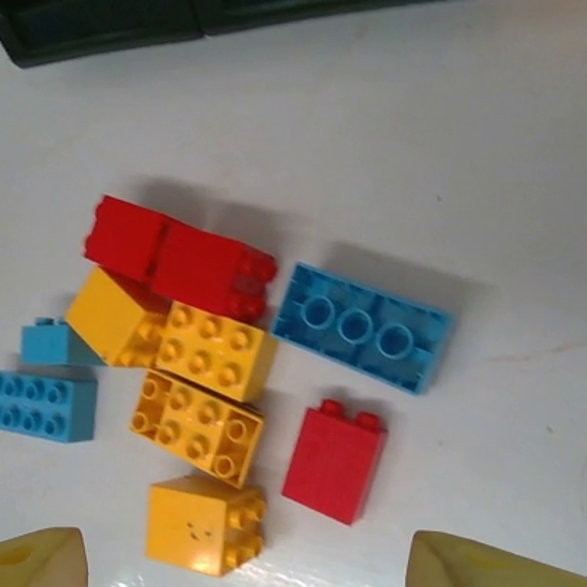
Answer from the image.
Is the gap between the gripper fingertips and the red brick near (333, 462) at most 5.8 cm, measured in a straight line? No.
The yellow brick near (203, 524) is where the red brick near (333, 462) has to end up. Which way does it move, left or right? Left.
